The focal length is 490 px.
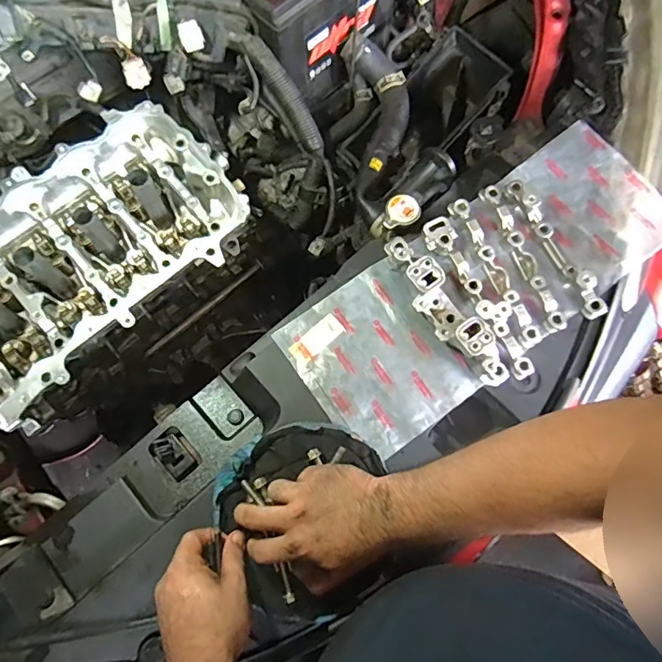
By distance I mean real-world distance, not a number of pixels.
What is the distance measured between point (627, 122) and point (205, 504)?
68.4 cm

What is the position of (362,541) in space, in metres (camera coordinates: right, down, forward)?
(0.028, 0.182, 0.425)

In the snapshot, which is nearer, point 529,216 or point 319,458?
point 319,458

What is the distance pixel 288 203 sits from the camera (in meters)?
0.94

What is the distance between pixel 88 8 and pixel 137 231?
0.888ft

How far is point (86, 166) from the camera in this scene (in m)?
0.66

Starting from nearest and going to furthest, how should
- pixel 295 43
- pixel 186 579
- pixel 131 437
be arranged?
pixel 186 579 → pixel 295 43 → pixel 131 437

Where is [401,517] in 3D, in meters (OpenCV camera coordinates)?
(0.059, 0.156, 0.413)

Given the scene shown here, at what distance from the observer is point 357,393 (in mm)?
539

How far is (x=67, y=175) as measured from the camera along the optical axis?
0.65m

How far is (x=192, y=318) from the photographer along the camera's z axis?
78.6cm

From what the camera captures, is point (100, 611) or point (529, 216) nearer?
point (100, 611)

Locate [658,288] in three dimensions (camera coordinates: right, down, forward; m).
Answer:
(0.464, -0.061, 0.697)

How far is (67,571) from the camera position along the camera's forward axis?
1.679 ft

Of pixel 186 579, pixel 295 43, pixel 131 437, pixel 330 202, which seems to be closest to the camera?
pixel 186 579

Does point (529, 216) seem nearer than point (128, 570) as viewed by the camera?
No

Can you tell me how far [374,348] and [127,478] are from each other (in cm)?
31.0

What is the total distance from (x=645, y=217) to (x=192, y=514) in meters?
0.62

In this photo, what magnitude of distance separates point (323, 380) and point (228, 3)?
1.631 ft

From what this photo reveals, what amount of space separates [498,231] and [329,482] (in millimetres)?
363

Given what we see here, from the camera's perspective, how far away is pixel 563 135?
2.042ft

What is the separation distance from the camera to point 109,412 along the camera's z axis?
881 millimetres

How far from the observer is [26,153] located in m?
0.84
